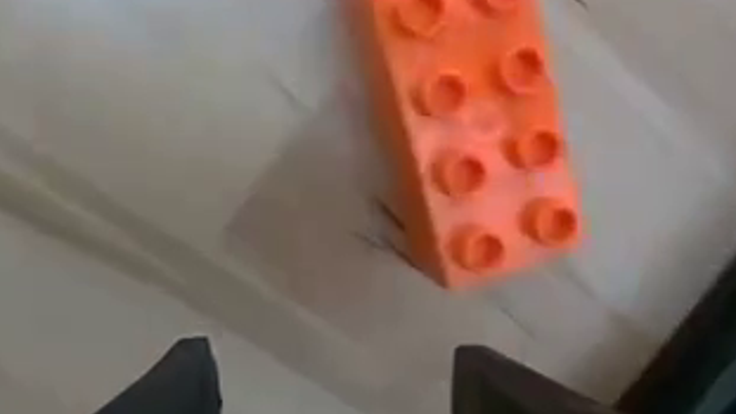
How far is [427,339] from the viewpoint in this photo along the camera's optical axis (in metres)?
0.184

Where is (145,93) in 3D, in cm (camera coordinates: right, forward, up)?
(-4.7, 15.7, 2.4)

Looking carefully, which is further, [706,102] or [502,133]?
[706,102]

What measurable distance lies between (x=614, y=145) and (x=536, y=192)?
3.4cm

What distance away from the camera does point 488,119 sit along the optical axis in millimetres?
158

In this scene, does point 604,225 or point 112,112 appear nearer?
point 112,112

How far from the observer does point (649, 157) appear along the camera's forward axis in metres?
0.193

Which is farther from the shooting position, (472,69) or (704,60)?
(704,60)

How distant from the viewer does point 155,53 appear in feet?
0.515

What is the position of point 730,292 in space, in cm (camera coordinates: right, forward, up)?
(8.8, 20.1, -2.1)

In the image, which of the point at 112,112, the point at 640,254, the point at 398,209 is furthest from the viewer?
the point at 640,254

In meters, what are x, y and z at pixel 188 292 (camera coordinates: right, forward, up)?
(-0.040, 0.166, -0.019)

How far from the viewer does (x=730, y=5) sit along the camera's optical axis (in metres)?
0.193

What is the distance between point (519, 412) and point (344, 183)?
0.311 feet

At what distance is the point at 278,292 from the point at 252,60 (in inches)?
2.02

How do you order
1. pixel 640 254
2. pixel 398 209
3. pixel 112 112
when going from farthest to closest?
pixel 640 254
pixel 398 209
pixel 112 112

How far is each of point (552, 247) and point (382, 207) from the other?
0.037 m

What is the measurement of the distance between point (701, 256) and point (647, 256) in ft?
0.050

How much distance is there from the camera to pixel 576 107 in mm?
186

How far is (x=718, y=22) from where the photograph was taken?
0.633 feet

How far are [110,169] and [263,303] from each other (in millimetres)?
45

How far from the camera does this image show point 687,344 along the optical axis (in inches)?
7.88

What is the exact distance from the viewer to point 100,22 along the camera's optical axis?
0.153 metres
